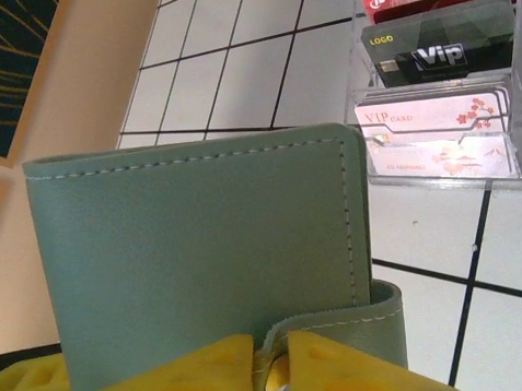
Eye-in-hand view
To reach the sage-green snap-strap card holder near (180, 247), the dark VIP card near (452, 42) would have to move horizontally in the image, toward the left.
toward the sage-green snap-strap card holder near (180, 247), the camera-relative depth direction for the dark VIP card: closer
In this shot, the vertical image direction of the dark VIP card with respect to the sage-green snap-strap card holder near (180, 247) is up.
